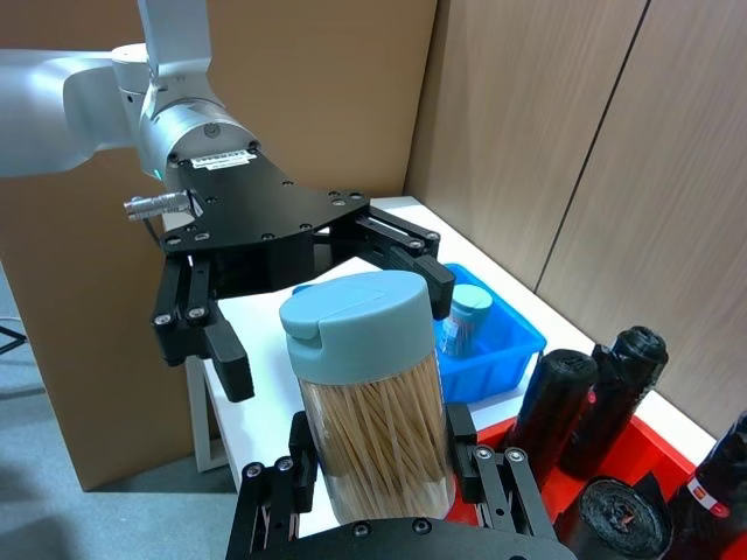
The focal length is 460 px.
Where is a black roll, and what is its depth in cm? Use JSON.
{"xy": [556, 399], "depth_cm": 32.3}
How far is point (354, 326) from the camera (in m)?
0.123
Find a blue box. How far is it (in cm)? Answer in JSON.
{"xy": [515, 335], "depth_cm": 52.4}
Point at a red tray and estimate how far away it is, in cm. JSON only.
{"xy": [639, 454], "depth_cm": 41.0}
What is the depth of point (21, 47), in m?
0.556
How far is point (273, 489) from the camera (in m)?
0.134
